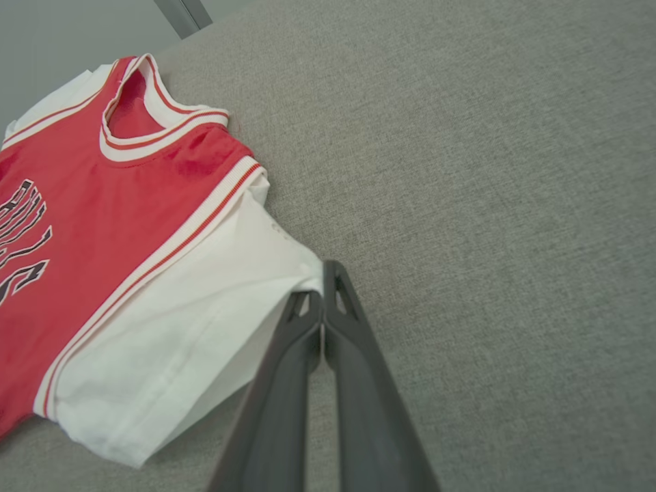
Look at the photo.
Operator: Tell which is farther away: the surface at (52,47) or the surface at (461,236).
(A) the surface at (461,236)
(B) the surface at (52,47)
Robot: (B)
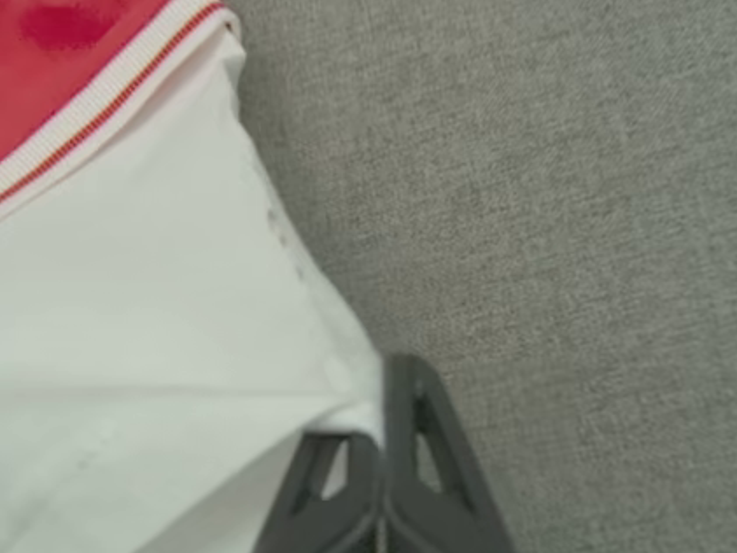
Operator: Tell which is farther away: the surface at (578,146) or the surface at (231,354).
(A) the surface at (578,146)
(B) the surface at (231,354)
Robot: (A)
